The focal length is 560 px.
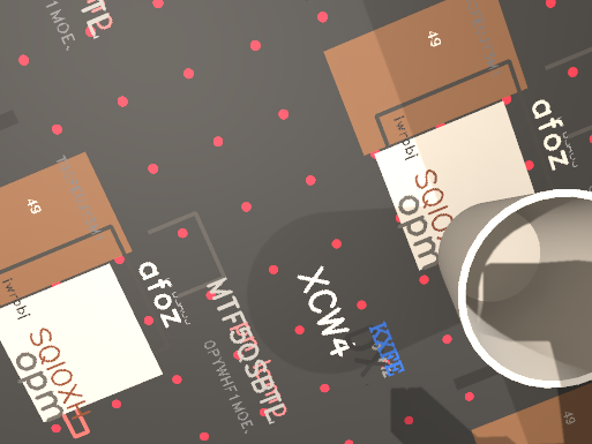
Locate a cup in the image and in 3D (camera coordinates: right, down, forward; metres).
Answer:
(551, 284), at (0.128, 0.031, 0.278)

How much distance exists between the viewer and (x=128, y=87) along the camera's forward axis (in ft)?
0.94

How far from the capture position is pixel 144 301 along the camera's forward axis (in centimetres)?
30.0

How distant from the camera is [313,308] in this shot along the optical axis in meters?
0.30

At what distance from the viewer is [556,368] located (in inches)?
9.01

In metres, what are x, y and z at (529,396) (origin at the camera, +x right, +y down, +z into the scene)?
(0.130, 0.097, 0.306)

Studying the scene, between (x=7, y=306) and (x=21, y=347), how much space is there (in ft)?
0.08

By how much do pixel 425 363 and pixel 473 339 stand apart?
90mm

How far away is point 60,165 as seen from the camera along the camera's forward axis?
29.1cm

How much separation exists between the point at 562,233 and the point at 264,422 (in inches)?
7.27

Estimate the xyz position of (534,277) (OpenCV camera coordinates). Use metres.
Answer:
(0.126, 0.029, 0.292)

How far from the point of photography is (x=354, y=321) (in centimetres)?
30.1

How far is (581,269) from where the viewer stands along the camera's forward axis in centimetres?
25.9

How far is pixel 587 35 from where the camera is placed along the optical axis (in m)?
0.28

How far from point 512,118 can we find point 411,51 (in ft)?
0.20
